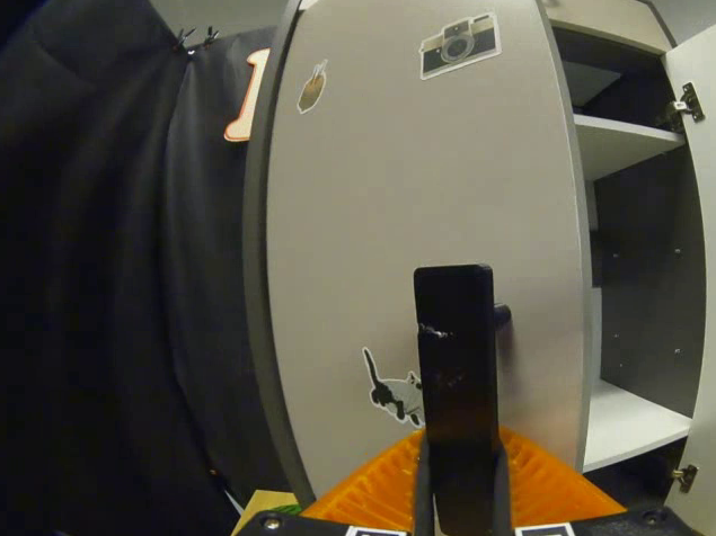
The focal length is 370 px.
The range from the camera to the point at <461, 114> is 126 mm.
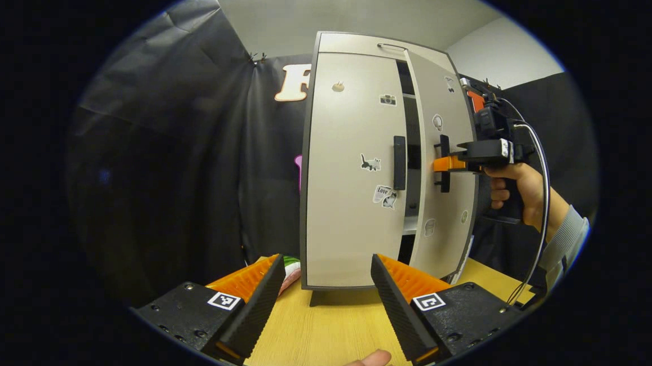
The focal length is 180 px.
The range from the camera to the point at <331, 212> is 406 mm.
